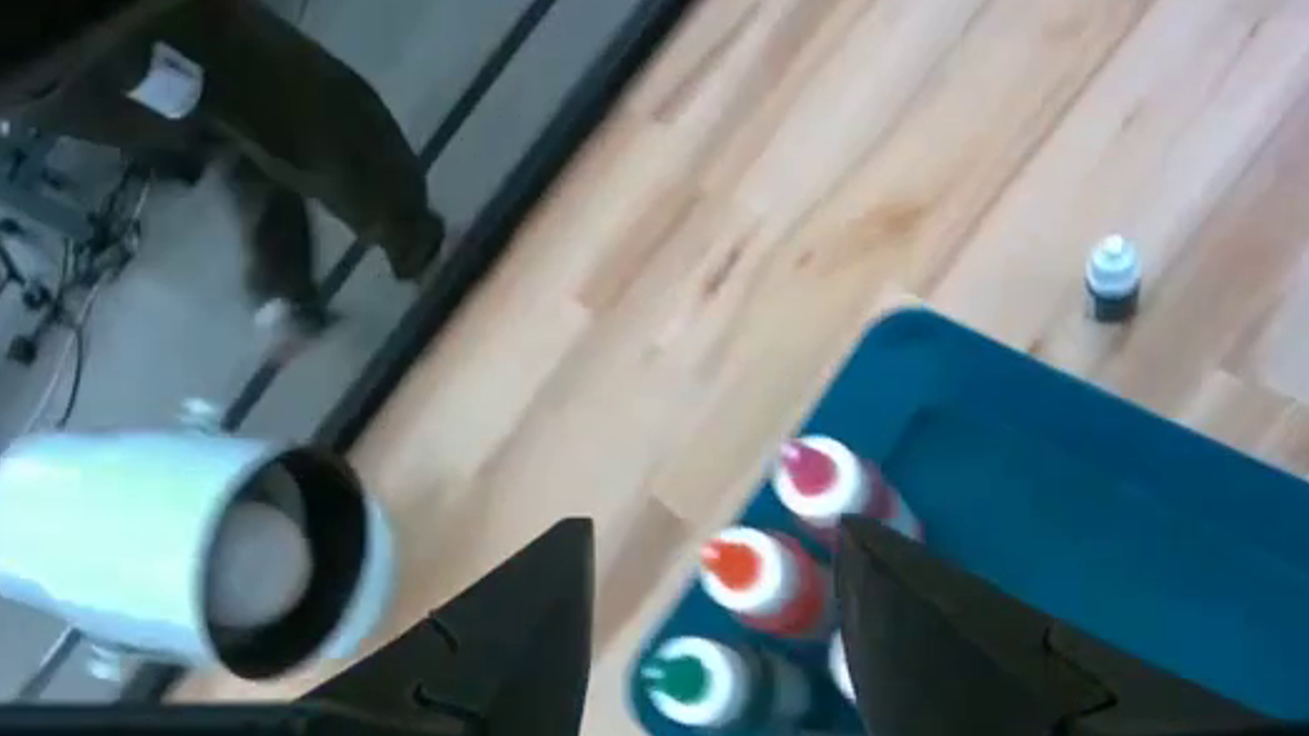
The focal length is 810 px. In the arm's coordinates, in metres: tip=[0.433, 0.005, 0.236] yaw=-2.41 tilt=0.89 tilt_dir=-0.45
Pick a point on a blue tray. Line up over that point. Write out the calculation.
Blue tray: pixel (1245, 579)
Spot straight below the gripper: (943, 720)
Error right in the image ≈ 0.108 m
Error up in the image ≈ 0.040 m
Image right, in the arm's axes = (cos(yaw), sin(yaw)) = (cos(-2.41), sin(-2.41)) = (-0.744, -0.668)
Image up, in the arm's axes = (-sin(yaw), cos(yaw)) = (0.668, -0.744)
Move = error right × image right + error up × image up = 0.108 × (-0.744, -0.668) + 0.040 × (0.668, -0.744) = (-0.054, -0.102) m
Target = tip + move = (0.433, 0.005) + (-0.054, -0.102) = (0.379, -0.097) m
Length of the move = √((-0.054)² + (-0.102)²) = 0.115 m
Already lined up (within 0.02 m)? 0.115 ≥ 0.02, so no
